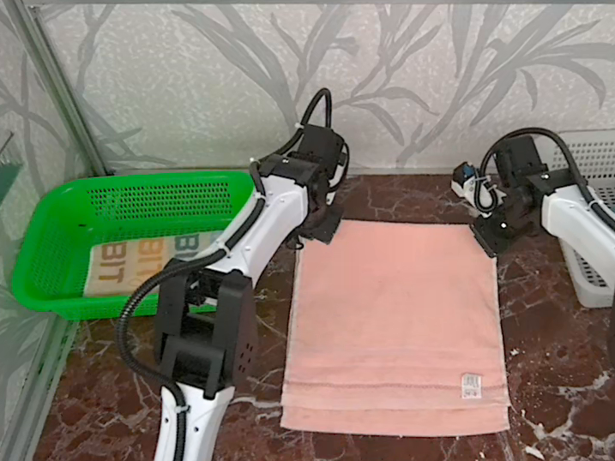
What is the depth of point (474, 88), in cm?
114.6
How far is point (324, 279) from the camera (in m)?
1.04
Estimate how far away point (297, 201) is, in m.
0.77
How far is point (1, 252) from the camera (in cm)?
97.2
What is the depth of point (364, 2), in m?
1.01
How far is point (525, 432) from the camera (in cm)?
91.1
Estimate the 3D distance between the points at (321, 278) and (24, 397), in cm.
50.4
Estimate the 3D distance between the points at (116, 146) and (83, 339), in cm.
40.4
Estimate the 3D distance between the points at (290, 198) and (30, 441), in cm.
55.2
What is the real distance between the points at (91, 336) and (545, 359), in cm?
72.2
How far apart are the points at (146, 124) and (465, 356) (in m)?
0.73
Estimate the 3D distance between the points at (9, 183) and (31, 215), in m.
0.29
